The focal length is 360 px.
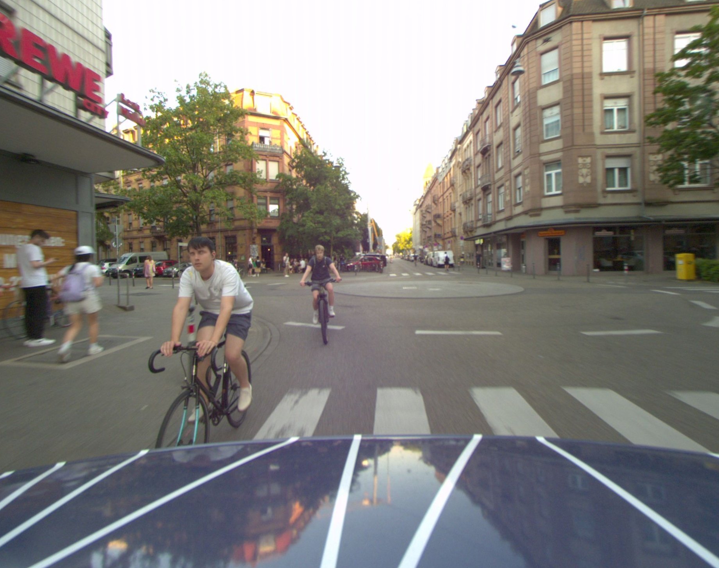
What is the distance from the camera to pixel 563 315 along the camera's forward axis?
9.05m

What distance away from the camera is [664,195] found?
20.3m

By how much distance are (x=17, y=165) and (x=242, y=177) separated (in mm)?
23777

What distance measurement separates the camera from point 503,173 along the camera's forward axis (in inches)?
1127

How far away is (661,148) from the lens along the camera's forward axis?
17365mm

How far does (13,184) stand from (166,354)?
6.89 m

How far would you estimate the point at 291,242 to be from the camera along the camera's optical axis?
3415 centimetres

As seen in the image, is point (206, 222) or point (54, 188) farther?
point (206, 222)

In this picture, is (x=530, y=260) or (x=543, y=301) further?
(x=530, y=260)

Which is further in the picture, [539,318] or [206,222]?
[206,222]

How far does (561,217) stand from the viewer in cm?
2161

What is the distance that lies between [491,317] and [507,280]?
42.5ft

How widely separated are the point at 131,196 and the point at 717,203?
40.6 m

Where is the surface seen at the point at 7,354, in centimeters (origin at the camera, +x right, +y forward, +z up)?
(-578, 592, -114)

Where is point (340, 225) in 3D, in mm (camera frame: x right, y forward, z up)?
(-1643, 30559, 5131)

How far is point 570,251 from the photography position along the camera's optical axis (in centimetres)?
2128

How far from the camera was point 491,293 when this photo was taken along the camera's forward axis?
1329 cm

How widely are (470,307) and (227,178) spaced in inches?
1002

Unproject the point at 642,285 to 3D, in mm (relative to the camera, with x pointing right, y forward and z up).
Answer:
(13268, 16738, -13)

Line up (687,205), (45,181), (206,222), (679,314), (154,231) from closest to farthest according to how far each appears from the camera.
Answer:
(45,181) < (679,314) < (687,205) < (206,222) < (154,231)

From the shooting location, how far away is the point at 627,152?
806 inches

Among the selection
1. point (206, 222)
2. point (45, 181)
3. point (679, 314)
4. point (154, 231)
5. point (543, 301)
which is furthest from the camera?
point (154, 231)

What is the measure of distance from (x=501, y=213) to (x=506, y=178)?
325 centimetres
